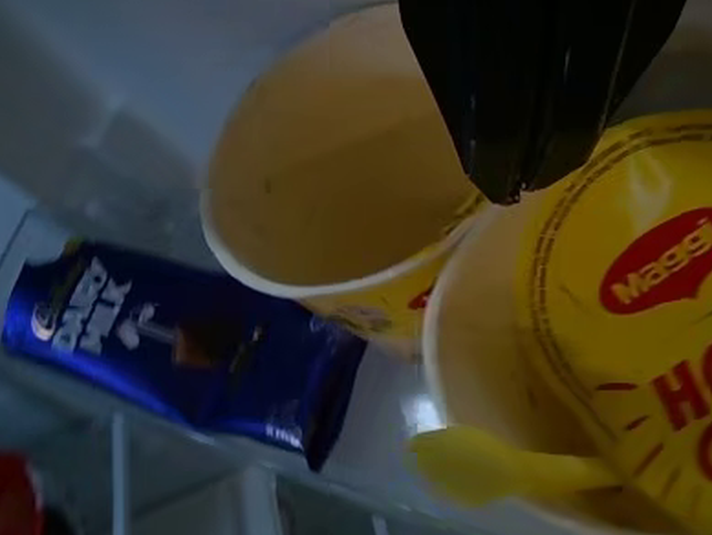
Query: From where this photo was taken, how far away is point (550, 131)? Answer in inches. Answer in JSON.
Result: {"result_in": 3.2}
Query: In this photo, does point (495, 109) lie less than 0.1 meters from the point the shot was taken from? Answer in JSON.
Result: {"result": true}
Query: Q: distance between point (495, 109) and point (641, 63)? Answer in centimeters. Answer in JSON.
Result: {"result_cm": 1.7}
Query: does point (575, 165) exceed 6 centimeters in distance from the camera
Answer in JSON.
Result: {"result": true}
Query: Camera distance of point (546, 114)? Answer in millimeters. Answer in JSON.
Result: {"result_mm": 80}
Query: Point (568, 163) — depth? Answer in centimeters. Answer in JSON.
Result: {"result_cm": 8.9}
